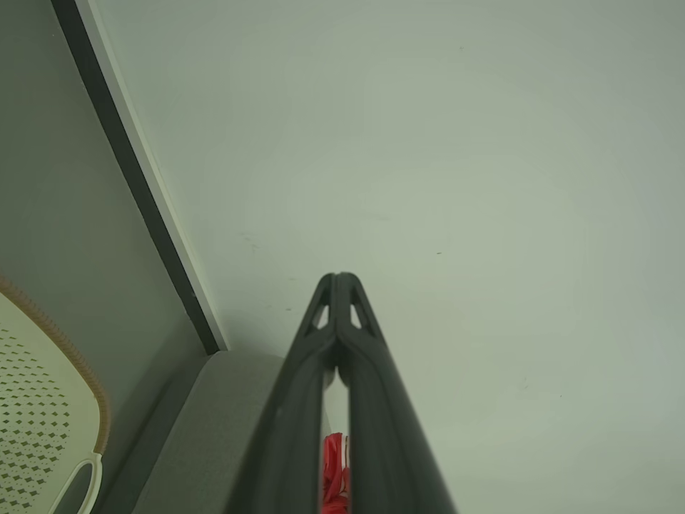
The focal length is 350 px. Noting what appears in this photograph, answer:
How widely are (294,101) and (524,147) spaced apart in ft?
1.225

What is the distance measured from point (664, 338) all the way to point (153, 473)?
1.022m

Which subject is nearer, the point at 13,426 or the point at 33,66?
the point at 13,426

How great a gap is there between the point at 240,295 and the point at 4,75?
0.513 meters

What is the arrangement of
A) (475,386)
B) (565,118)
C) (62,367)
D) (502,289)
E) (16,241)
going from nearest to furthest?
1. (62,367)
2. (16,241)
3. (565,118)
4. (502,289)
5. (475,386)

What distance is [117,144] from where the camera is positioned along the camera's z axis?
1.926 feet

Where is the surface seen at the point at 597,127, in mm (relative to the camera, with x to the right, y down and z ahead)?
(394, -200, 531)

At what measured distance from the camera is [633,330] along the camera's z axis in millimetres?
689

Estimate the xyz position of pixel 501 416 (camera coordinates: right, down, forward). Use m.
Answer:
(0.401, 0.400, 0.838)

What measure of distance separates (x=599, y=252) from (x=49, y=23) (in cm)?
98.6

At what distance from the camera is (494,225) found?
612 millimetres

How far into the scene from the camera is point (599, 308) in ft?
2.198

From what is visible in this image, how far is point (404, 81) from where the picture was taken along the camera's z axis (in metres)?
0.535

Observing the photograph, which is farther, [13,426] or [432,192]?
[432,192]

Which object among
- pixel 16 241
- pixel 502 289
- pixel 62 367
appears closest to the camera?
pixel 62 367

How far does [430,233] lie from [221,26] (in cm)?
47.0

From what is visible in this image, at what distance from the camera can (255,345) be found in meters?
0.826

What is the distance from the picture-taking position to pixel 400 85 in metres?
0.537

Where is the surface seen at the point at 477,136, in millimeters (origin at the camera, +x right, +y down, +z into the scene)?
(219, -193, 563)

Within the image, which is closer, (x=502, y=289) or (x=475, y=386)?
(x=502, y=289)

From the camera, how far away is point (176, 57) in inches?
20.35

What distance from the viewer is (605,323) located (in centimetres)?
68.4

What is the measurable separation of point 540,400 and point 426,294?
1.354 feet
